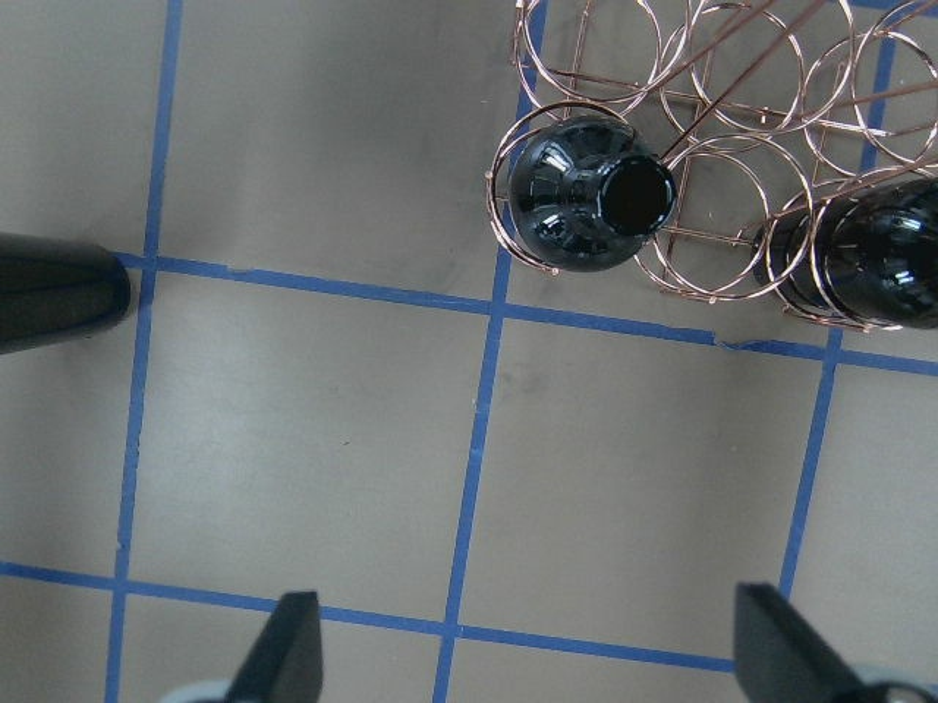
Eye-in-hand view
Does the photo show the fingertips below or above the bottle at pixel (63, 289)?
below
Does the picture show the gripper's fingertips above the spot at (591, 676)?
yes
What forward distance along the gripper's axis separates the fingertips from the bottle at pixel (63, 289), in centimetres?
24.8 centimetres
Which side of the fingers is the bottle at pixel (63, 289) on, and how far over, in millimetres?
253 millimetres left
